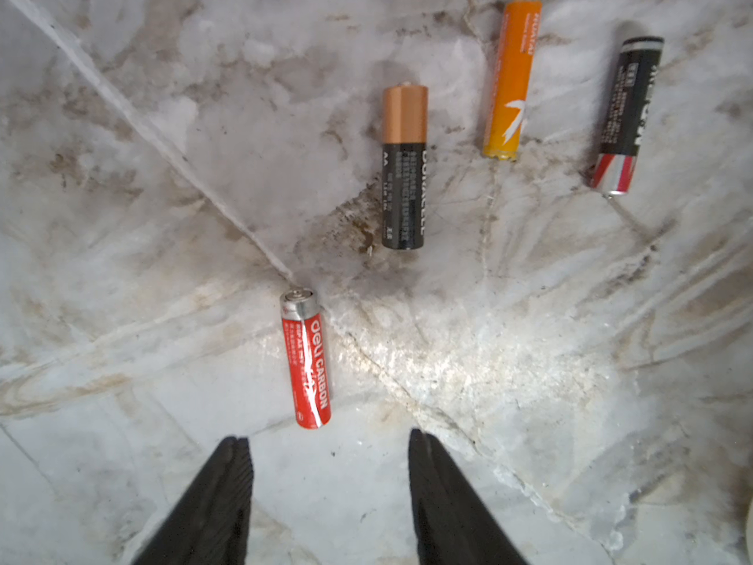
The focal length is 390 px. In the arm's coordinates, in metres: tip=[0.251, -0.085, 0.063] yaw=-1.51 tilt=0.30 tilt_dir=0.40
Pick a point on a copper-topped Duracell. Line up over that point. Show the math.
Copper-topped Duracell: at (405, 98)
Where the gripper would land: (347, 346)
Offset right in the picture ≈ 0.018 m
Offset up in the picture ≈ 0.083 m
Picture right, in the arm's axes = (cos(yaw), sin(yaw)) = (cos(-1.51), sin(-1.51)) = (0.061, -0.998)
Picture up, in the arm's axes = (-sin(yaw), cos(yaw)) = (0.998, 0.061)
Move = offset right × picture right + offset up × picture up = 0.018 × (0.061, -0.998) + 0.083 × (0.998, 0.061) = (0.084, -0.013) m
Goal = tip + move = (0.251, -0.085) + (0.084, -0.013) = (0.335, -0.098) m
Distance to move = √(0.084² + (-0.013)²) = 0.085 m
Lined up already (within 0.02 m)? 0.085 ≥ 0.02, so no
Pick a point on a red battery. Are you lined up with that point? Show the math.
Red battery: at (301, 317)
Where the gripper would land: (347, 346)
Offset right in the picture ≈ -0.016 m
Offset up in the picture ≈ 0.014 m
Picture right, in the arm's axes = (cos(yaw), sin(yaw)) = (cos(-1.51), sin(-1.51)) = (0.061, -0.998)
Picture up, in the arm's axes = (-sin(yaw), cos(yaw)) = (0.998, 0.061)
Move = offset right × picture right + offset up × picture up = -0.016 × (0.061, -0.998) + 0.014 × (0.998, 0.061) = (0.013, 0.017) m
Goal = tip + move = (0.251, -0.085) + (0.013, 0.017) = (0.264, -0.068) m
Distance to move = √(0.013² + 0.017²) = 0.021 m
Lined up (within 0.02 m)? 0.021 ≥ 0.02, so no
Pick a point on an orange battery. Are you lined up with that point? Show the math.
Orange battery: at (521, 11)
Where the gripper would land: (347, 346)
Offset right in the picture ≈ 0.051 m
Offset up in the picture ≈ 0.106 m
Picture right, in the arm's axes = (cos(yaw), sin(yaw)) = (cos(-1.51), sin(-1.51)) = (0.061, -0.998)
Picture up, in the arm's axes = (-sin(yaw), cos(yaw)) = (0.998, 0.061)
Move = offset right × picture right + offset up × picture up = 0.051 × (0.061, -0.998) + 0.106 × (0.998, 0.061) = (0.109, -0.044) m
Goal = tip + move = (0.251, -0.085) + (0.109, -0.044) = (0.360, -0.129) m
Distance to move = √(0.109² + (-0.044)²) = 0.118 m
Lined up (within 0.02 m)? 0.118 ≥ 0.02, so no
